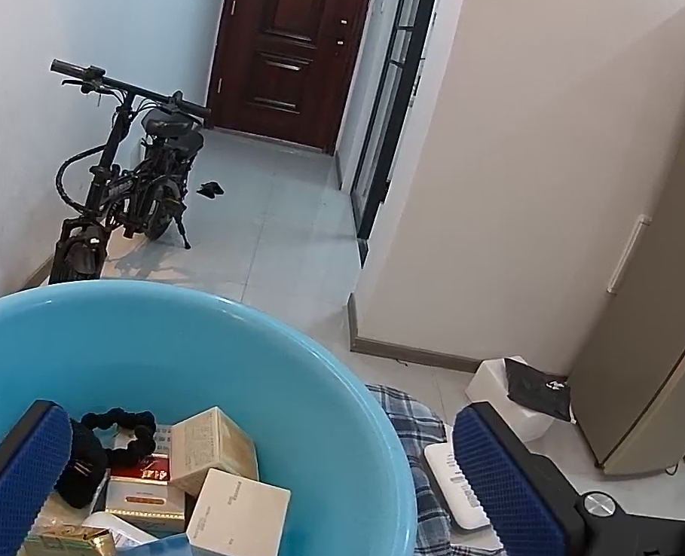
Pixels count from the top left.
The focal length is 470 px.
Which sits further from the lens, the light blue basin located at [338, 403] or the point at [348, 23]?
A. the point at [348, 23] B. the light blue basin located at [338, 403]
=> A
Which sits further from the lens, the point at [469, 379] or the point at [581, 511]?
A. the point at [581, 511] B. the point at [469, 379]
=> B
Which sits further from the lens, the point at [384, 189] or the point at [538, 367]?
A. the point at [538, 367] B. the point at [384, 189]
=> B
